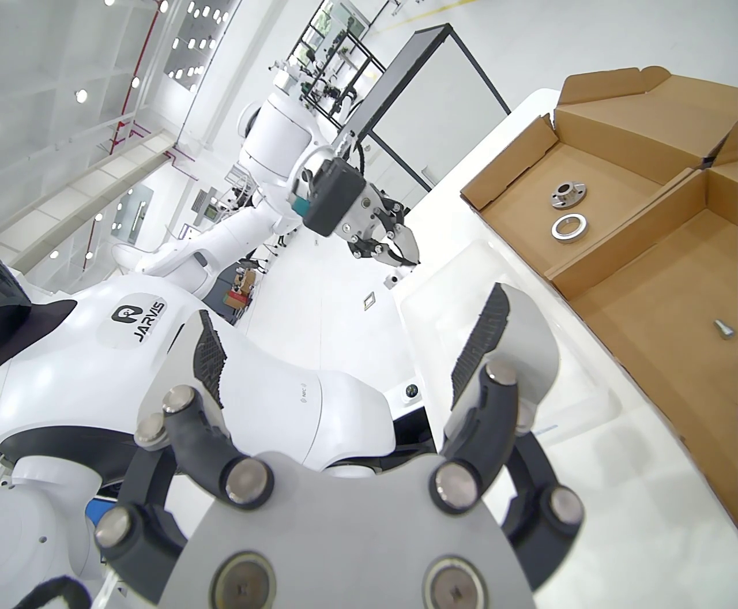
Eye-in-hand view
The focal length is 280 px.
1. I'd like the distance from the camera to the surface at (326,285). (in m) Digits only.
3.368
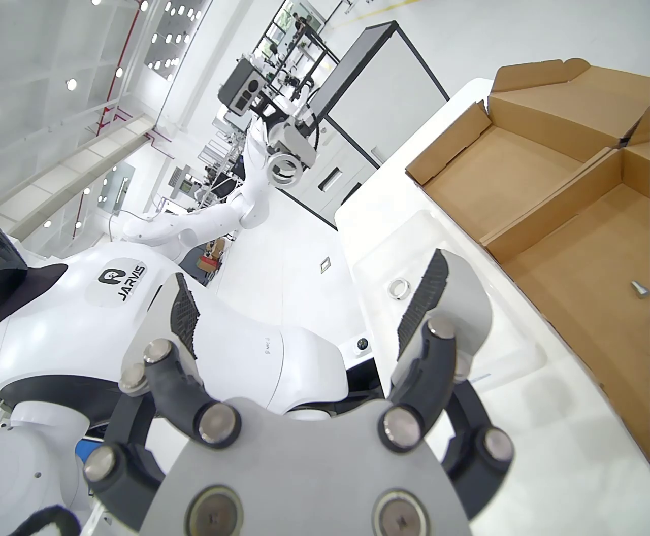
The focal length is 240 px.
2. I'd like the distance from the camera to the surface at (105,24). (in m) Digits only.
3.676
